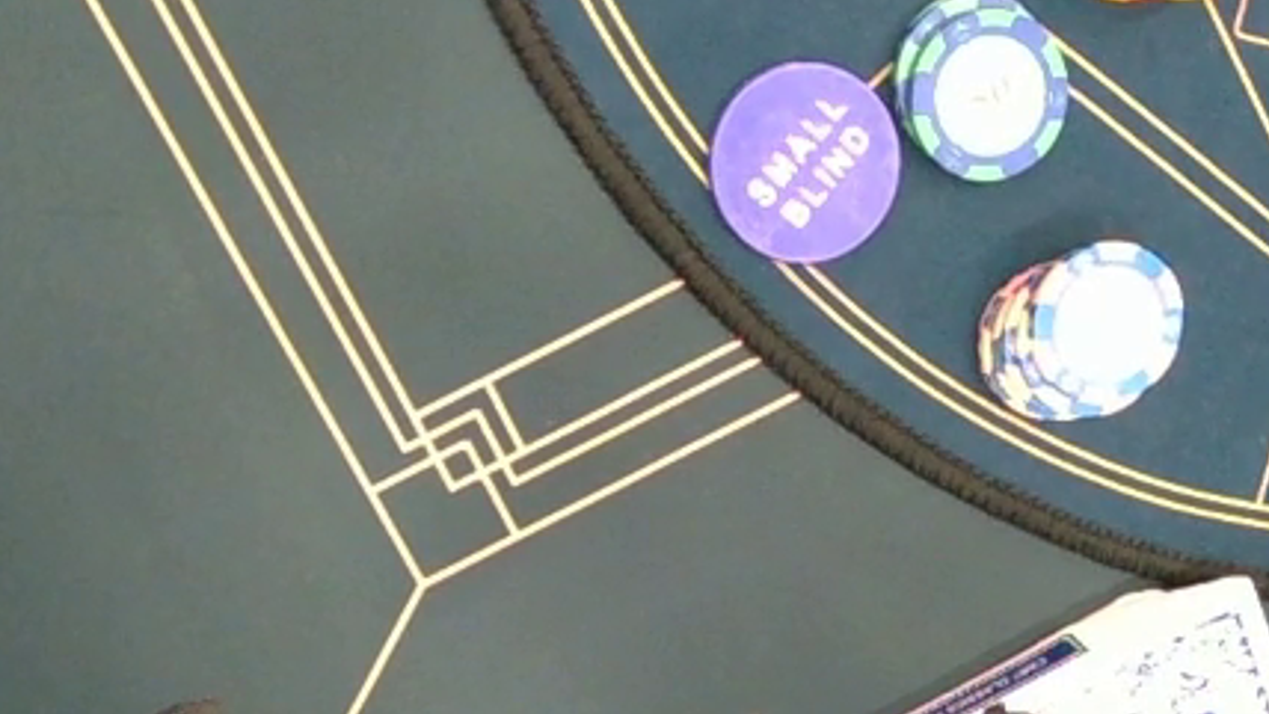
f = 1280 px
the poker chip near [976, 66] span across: 44 mm.
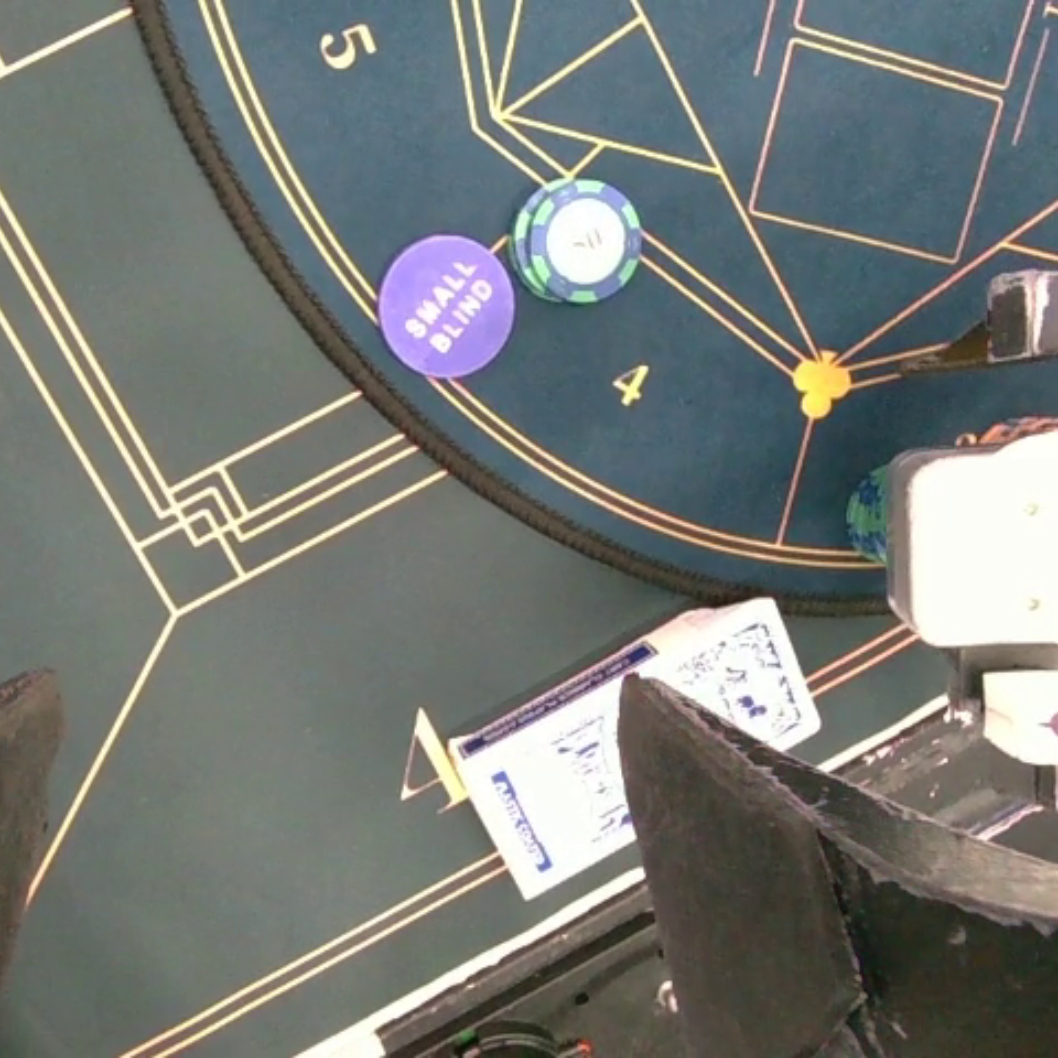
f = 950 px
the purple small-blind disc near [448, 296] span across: 47 mm.
